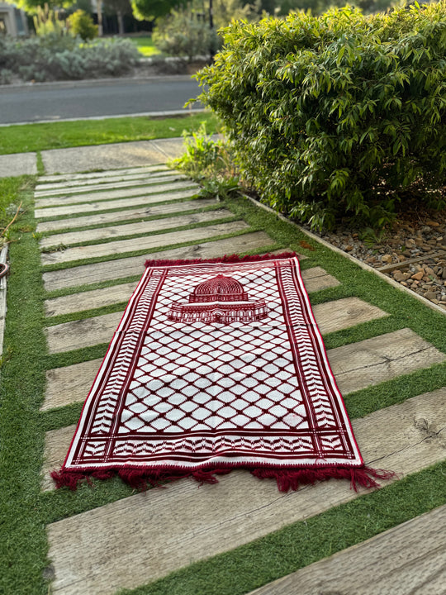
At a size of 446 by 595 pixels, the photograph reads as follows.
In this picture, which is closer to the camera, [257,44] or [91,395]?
[91,395]

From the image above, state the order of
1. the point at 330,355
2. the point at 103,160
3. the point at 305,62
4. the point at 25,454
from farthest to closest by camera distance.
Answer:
the point at 103,160 → the point at 305,62 → the point at 330,355 → the point at 25,454

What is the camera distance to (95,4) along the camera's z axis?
2766cm

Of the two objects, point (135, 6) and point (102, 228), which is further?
point (135, 6)

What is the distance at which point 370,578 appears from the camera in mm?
1361

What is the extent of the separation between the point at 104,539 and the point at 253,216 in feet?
9.73

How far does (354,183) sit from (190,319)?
160cm

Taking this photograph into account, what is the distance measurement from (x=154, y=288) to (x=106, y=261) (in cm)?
64

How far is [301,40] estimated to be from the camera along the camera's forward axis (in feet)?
10.7

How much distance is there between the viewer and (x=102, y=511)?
62.7 inches

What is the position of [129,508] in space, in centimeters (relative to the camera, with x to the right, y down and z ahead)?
(-32, 71, 160)

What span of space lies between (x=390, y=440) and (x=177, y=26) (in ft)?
57.8

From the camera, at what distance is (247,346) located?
2342 mm

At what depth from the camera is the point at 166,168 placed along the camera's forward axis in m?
5.62

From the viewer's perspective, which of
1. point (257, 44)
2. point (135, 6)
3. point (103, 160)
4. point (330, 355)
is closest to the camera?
point (330, 355)

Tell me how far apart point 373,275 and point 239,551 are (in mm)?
2017

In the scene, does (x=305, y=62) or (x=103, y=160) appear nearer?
(x=305, y=62)

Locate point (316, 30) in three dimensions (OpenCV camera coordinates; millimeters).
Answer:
(630, -1795, 3186)

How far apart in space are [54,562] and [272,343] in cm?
134

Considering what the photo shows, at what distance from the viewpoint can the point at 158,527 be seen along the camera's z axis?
153 cm

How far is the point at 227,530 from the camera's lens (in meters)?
1.51

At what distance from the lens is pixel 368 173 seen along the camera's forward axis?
3.32 m

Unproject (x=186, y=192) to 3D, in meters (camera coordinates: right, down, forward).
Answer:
(-0.37, -1.04, 4.74)
